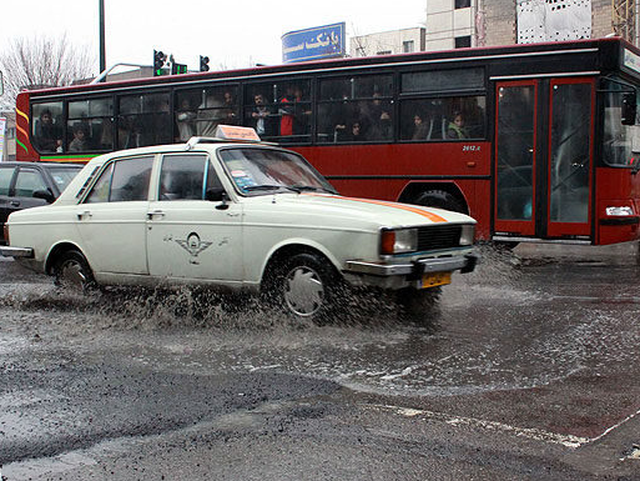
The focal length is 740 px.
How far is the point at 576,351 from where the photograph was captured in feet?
18.2

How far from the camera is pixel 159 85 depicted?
46.7ft

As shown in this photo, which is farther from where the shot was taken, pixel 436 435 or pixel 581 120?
pixel 581 120

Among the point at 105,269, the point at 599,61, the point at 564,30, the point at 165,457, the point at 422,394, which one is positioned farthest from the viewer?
the point at 564,30

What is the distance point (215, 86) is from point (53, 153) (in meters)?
4.91

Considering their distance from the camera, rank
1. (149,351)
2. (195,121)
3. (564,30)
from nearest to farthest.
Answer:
1. (149,351)
2. (195,121)
3. (564,30)

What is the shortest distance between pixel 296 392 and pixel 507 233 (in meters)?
7.49

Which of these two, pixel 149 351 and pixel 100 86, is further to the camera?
pixel 100 86

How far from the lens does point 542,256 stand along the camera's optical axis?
510 inches

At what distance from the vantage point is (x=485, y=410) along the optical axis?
4088mm

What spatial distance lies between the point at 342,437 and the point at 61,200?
541 cm

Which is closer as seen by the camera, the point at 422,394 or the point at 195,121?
the point at 422,394

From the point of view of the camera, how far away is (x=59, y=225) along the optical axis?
25.8 feet

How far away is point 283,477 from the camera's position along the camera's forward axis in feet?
10.4

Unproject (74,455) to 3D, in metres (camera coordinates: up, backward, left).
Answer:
(-1.01, -3.46, 1.15)

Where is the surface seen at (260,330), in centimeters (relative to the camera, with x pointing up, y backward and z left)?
(-76, -626, 51)

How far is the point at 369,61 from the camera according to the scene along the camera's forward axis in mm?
12092

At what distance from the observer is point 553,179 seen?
10897 mm

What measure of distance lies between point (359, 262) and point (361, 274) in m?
0.10

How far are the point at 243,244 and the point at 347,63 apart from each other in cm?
648

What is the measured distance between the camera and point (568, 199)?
1082 cm

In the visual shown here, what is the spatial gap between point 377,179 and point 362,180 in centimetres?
26

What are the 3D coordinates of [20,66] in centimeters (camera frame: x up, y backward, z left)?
(1016, -4309, 1754)
